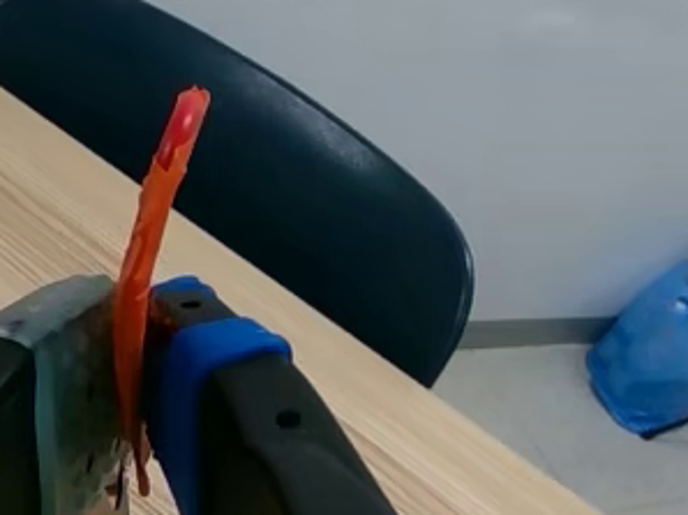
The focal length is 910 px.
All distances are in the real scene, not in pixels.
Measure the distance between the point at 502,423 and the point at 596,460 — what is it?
8.10 inches

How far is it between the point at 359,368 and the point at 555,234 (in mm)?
1172

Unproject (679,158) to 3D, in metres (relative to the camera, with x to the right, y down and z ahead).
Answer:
(0.580, -0.172, 1.673)

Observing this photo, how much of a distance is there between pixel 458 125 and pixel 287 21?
36.6 cm

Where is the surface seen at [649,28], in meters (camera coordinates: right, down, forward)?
(0.443, -0.334, 1.404)

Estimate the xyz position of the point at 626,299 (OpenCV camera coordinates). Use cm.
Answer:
(58.2, 8.9, 197.6)

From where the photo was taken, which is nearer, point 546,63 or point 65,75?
point 65,75

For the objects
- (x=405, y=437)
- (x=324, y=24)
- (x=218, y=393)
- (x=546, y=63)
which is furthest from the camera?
(x=546, y=63)

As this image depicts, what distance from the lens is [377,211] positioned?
0.65m

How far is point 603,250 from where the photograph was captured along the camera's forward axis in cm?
180.4

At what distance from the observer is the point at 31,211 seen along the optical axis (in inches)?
22.49

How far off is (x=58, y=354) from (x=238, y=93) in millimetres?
585

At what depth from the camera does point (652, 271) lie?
193.3cm

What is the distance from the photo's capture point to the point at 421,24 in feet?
4.01

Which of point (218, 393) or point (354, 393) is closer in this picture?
point (218, 393)

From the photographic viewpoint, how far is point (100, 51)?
0.67m

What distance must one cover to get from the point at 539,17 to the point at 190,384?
127.4 centimetres

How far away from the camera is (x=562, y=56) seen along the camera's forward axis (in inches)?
54.17

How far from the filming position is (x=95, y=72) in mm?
670

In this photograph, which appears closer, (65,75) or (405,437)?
(405,437)

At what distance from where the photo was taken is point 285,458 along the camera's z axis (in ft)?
0.27

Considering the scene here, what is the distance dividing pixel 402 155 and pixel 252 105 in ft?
2.42

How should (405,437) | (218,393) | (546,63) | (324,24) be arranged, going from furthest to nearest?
(546,63) → (324,24) → (405,437) → (218,393)
